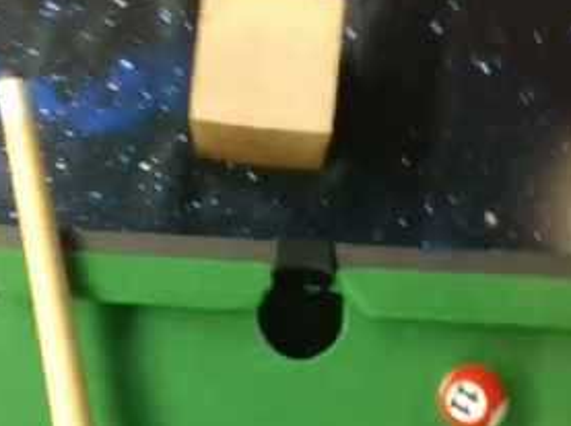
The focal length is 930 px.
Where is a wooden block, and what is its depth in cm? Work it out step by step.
Location: (269, 27)
Opposite edges: (195, 68), (336, 83)
Size in the image = √((336 - 195)² + (83 - 68)²) = 142 px
Physical size ≈ 5.7 cm
Distance from the camera = focal length × physical size / size in the image = 930 × 5.7 / 142 = 37.3 cm
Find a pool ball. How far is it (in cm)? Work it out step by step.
Location: (475, 398)
Opposite edges: (449, 374), (497, 422)
Size in the image = √((497 - 449)² + (422 - 374)²) = 68 px
Physical size ≈ 2.4 cm
Distance from the camera = focal length × physical size / size in the image = 930 × 2.4 / 68 = 32.8 cm
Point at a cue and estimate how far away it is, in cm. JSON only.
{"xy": [58, 336], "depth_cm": 34.5}
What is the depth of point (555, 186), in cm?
42.7
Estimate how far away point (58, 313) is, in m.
0.35
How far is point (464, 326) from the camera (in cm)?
36.9
